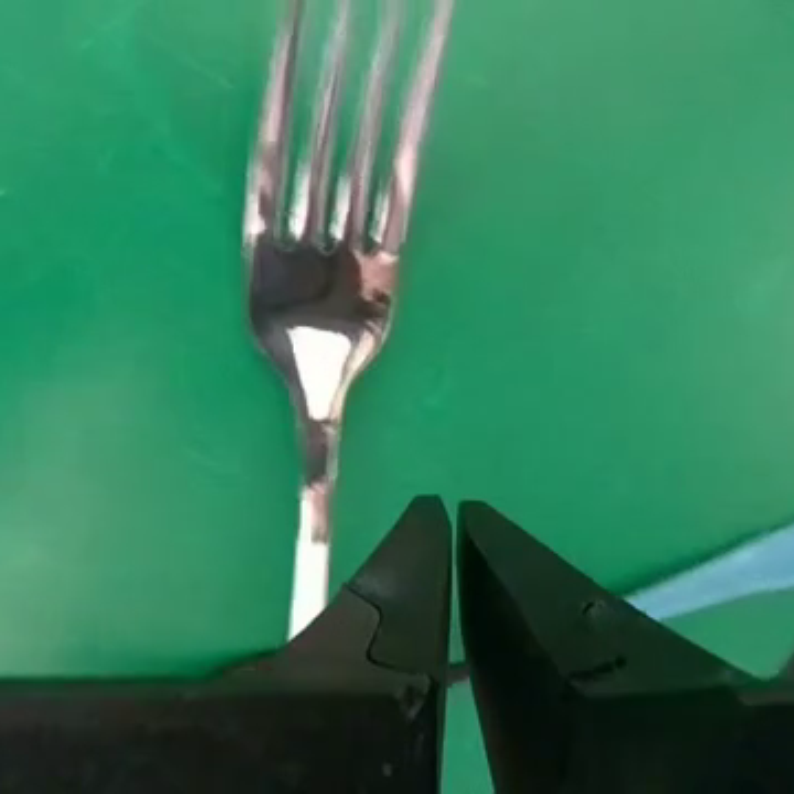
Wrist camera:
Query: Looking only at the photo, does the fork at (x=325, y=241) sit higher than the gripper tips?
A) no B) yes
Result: B
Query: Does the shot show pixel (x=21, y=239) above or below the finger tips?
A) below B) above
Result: B
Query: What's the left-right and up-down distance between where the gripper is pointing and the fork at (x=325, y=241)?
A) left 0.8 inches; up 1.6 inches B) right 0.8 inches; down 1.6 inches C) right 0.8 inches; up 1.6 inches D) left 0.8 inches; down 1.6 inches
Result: A
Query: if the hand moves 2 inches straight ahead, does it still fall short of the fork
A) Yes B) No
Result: B
